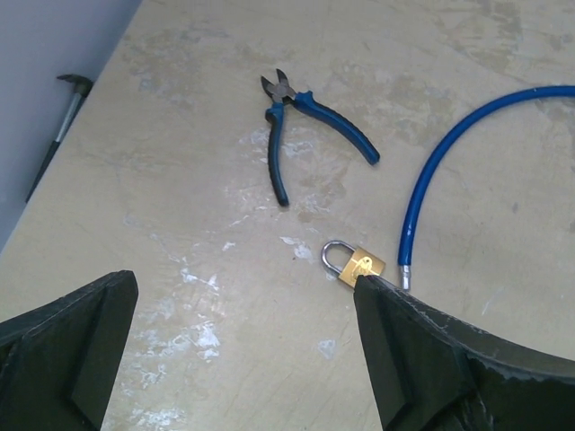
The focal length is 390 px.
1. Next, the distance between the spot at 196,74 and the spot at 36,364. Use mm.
413 mm
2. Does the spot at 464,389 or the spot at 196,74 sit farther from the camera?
the spot at 196,74
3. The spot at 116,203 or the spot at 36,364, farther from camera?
the spot at 116,203
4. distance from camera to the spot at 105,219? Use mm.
386 mm
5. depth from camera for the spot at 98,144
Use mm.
411 mm
